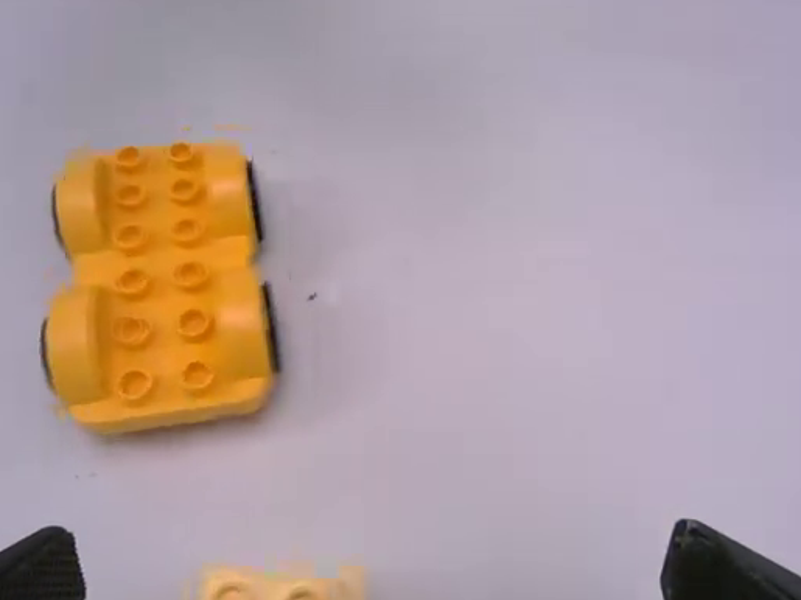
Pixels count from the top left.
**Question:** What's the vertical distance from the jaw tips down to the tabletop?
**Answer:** The tips are 0.071 meters up.

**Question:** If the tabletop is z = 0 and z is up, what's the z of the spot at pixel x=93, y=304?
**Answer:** Its height is 0.031 meters.

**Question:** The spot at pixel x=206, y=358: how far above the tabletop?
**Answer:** Its height is 0.022 meters.

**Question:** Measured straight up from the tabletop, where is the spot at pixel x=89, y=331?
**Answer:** It's 0.032 meters up.

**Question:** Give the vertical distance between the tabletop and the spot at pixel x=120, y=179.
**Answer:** Its height is 0.023 meters.

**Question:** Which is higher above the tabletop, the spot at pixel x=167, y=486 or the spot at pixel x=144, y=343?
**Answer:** The spot at pixel x=144, y=343 is higher.

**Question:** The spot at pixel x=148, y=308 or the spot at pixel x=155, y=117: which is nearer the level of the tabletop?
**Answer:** The spot at pixel x=155, y=117 is lower.

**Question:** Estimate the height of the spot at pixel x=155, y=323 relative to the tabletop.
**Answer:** It's 0.022 meters up.

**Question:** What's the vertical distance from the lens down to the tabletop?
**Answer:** The camera is at 0.170 meters.

